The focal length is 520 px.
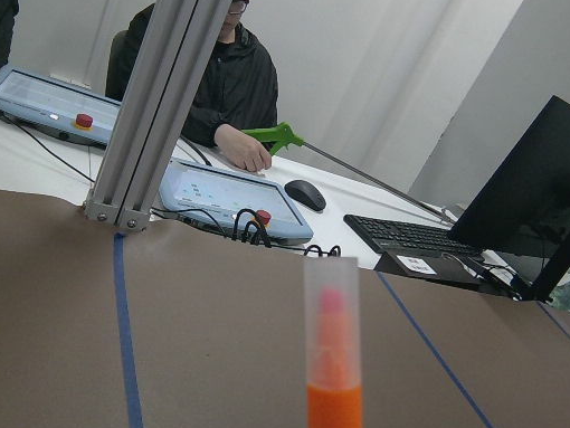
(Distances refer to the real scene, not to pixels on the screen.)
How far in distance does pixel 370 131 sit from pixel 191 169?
6.049 feet

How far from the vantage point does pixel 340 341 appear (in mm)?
141

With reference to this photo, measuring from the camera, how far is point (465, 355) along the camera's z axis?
2.262 ft

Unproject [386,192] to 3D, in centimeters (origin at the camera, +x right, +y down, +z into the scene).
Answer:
(31.2, -6.5, 159.1)

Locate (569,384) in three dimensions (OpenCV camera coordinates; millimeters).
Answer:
(420, 253, 752)

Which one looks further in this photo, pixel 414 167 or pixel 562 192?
pixel 414 167

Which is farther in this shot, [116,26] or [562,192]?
[116,26]

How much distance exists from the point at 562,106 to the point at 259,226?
22.79 inches

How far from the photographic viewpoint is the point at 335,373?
5.51 inches

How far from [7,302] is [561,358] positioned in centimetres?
79.5

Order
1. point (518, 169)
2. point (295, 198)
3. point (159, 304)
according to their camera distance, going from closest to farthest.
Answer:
point (159, 304)
point (518, 169)
point (295, 198)

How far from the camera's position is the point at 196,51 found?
1.688ft

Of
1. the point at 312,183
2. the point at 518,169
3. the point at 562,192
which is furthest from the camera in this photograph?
the point at 312,183

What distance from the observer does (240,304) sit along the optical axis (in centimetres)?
56.8

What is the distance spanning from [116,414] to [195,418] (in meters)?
0.061

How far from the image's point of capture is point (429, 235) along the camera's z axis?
1.360 metres

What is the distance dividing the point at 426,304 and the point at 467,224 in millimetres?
282

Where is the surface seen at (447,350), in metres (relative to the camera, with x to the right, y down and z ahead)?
(0.216, 0.182, 0.683)

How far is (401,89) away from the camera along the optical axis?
2.604 m

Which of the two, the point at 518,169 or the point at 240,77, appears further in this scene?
the point at 240,77

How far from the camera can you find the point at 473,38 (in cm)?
227.5

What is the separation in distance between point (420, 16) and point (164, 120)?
7.505ft

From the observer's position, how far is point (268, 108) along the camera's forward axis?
163.0 cm
